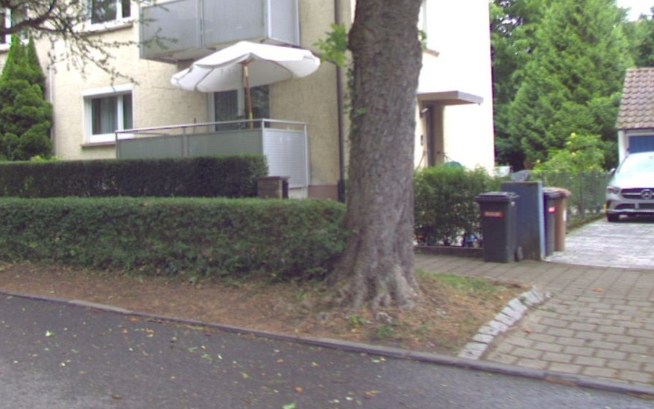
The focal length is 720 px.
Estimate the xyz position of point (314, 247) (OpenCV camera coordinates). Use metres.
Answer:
(-0.15, 0.41, 7.22)

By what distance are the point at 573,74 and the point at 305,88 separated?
530 inches

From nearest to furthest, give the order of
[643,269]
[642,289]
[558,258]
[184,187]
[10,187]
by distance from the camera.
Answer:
[642,289] → [643,269] → [558,258] → [184,187] → [10,187]

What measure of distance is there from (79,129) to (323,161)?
7.35m

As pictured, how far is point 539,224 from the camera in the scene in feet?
33.7

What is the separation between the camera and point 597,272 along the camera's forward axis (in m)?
9.49

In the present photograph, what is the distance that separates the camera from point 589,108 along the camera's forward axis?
25.1 m

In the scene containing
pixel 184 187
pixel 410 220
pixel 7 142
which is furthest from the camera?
pixel 7 142

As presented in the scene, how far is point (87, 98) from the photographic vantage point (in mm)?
18333

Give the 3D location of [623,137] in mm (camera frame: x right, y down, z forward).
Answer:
(8280, -1892, 21784)

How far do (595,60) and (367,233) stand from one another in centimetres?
2098

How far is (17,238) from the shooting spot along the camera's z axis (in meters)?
9.82

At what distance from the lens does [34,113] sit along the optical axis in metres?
18.1

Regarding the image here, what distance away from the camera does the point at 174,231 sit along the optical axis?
8.55 metres

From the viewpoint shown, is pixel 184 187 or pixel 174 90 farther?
pixel 174 90

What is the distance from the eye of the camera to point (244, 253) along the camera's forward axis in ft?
26.1

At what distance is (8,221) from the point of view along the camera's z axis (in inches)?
387

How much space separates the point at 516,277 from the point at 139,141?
8937 millimetres

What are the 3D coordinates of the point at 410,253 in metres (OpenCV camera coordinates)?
(0.74, 0.43, 6.85)

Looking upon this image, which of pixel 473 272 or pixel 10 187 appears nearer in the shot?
pixel 473 272

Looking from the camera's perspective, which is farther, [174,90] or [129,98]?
[129,98]

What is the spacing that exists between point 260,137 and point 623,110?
1571 cm

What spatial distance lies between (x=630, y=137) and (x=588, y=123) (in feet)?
8.84
